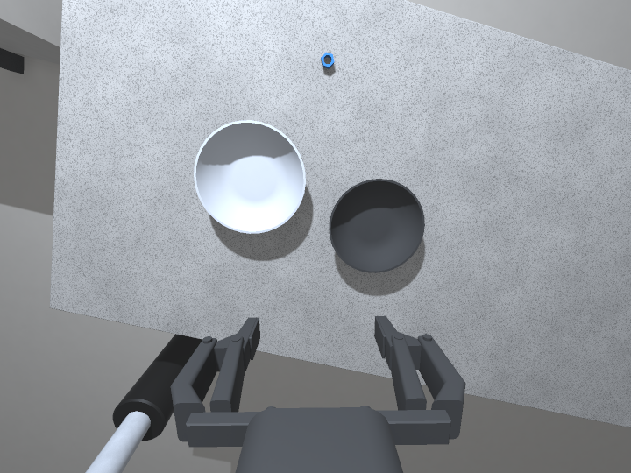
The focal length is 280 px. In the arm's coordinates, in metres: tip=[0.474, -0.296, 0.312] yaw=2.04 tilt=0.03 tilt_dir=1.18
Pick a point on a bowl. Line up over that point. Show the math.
Bowl: pixel (377, 225)
Where the gripper would land: (313, 232)
Offset right in the picture ≈ 0.098 m
Offset up in the picture ≈ 0.011 m
Picture right, in the arm's axes = (cos(yaw), sin(yaw)) = (cos(2.04), sin(2.04)) = (-0.452, 0.892)
Picture up, in the arm's axes = (-sin(yaw), cos(yaw)) = (-0.892, -0.452)
Move = offset right · picture right + offset up · picture up = 0.098 · (-0.452, 0.892) + 0.011 · (-0.892, -0.452) = (-0.054, 0.082) m
Goal = tip + move = (0.474, -0.296) + (-0.054, 0.082) = (0.420, -0.214) m
Distance to move = √((-0.054)² + 0.082²) = 0.098 m
Lined up already (within 0.02 m)? 0.098 ≥ 0.02, so no
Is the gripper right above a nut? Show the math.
Nut: pixel (327, 56)
Where the gripper would land: (313, 232)
Offset right in the picture ≈ 0.022 m
Offset up in the picture ≈ 0.242 m
Picture right, in the arm's axes = (cos(yaw), sin(yaw)) = (cos(2.04), sin(2.04)) = (-0.452, 0.892)
Picture up, in the arm's axes = (-sin(yaw), cos(yaw)) = (-0.892, -0.452)
Move = offset right · picture right + offset up · picture up = 0.022 · (-0.452, 0.892) + 0.242 · (-0.892, -0.452) = (-0.226, -0.090) m
Goal = tip + move = (0.474, -0.296) + (-0.226, -0.090) = (0.248, -0.386) m
Distance to move = √((-0.226)² + (-0.090)²) = 0.243 m
Lined up (within 0.02 m)? 0.243 ≥ 0.02, so no
